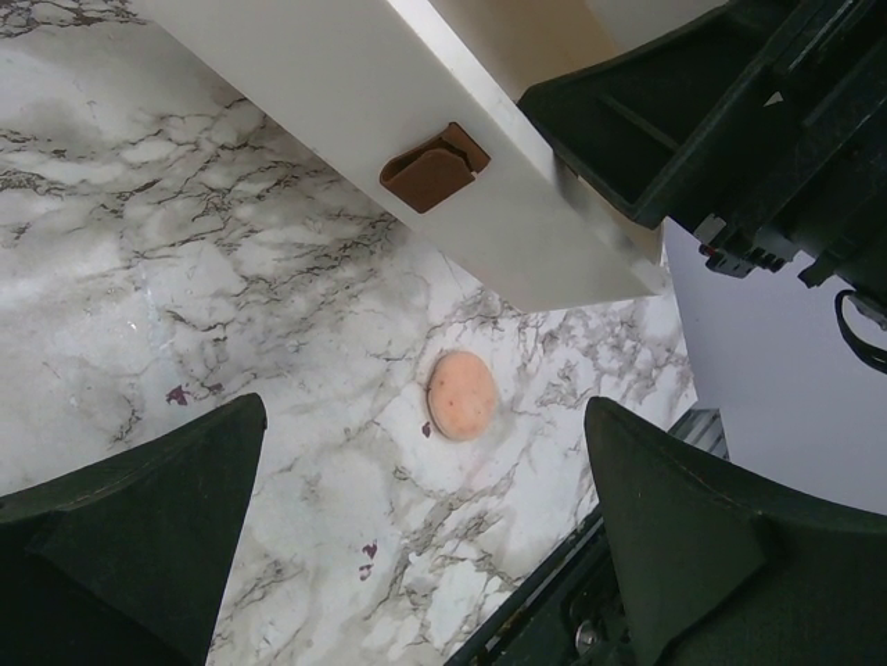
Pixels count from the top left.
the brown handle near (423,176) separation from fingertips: 9.0 centimeters
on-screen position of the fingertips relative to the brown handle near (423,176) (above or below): below
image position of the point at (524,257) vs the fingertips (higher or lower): higher
